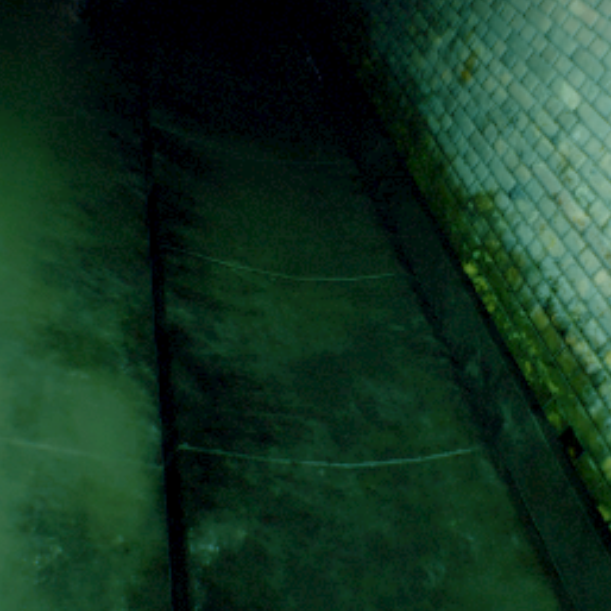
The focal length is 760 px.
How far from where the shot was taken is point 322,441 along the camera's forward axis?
128 inches

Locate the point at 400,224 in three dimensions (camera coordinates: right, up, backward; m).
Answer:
(0.61, 0.51, -4.62)

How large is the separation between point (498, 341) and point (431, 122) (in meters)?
1.84

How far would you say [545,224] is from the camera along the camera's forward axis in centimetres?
367

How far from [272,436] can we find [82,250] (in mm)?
1284

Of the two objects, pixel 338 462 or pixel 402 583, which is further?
pixel 338 462

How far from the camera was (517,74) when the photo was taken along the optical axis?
4.22 meters

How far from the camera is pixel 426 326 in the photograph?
3917 mm

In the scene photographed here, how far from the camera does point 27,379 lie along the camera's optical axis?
2961 mm

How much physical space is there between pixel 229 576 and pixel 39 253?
5.58 ft

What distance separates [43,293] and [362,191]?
222 centimetres

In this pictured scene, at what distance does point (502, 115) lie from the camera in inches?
166

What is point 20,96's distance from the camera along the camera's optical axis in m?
4.43

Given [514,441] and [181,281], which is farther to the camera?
[181,281]

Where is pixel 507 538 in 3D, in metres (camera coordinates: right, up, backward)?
(0.82, -0.92, -2.98)

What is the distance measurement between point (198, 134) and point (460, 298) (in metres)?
2.10

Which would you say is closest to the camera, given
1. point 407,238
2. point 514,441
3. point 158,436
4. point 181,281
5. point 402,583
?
point 402,583

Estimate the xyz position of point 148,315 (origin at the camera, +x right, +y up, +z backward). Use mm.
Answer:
(-669, -30, -3597)

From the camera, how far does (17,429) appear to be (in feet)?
9.11

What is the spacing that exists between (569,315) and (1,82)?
130 inches

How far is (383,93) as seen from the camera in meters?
5.53

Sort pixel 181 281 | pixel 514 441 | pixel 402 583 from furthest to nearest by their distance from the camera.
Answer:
pixel 181 281 → pixel 514 441 → pixel 402 583
